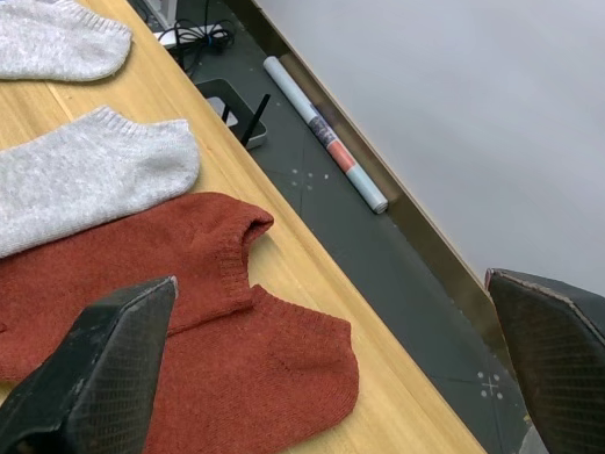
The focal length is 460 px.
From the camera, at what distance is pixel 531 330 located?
8.7 cm

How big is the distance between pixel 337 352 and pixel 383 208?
3.241ft

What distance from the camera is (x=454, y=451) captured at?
0.873 feet

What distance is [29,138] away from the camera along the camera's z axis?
30.1 centimetres

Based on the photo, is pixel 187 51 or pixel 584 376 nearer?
pixel 584 376

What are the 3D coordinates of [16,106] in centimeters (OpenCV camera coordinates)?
(-20.0, -8.5, 31.3)

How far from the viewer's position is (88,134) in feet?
1.03

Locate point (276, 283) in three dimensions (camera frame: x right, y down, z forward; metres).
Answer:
(-0.017, 0.038, 0.301)

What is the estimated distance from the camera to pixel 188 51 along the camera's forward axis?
130.6 cm

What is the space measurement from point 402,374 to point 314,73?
1.16 m

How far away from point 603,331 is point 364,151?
47.23 inches

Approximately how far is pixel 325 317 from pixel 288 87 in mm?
1131

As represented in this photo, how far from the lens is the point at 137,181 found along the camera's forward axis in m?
0.31

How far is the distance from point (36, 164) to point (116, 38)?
14.2 cm

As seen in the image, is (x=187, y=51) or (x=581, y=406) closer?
(x=581, y=406)

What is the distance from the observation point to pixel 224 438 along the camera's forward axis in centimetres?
23.3

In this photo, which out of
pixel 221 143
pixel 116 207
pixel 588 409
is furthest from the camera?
pixel 221 143

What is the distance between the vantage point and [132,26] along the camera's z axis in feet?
1.30

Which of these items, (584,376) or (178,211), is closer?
(584,376)

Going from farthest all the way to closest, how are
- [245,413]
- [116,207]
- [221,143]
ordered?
[221,143] > [116,207] > [245,413]

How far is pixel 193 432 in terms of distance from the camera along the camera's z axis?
22.9 cm

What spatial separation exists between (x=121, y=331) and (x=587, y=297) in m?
0.08

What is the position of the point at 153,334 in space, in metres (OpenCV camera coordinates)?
(-0.030, 0.022, 0.089)
